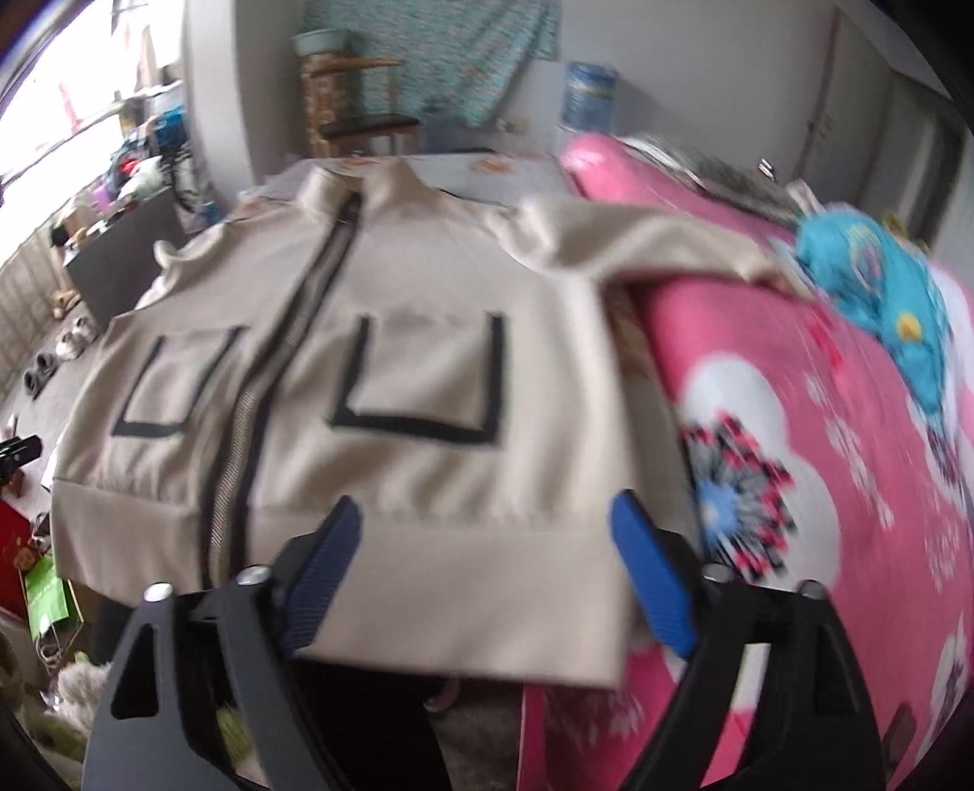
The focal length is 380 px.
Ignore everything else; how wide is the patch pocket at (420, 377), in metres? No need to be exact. About 0.11 m across.
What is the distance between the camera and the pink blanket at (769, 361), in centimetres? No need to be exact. Roughly 26 cm from the viewpoint.
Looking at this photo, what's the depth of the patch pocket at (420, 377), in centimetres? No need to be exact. 25 cm or so.
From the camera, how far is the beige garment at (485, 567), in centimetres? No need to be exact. Its depth is about 19 cm.
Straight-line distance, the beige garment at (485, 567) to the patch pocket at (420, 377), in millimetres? 129 mm
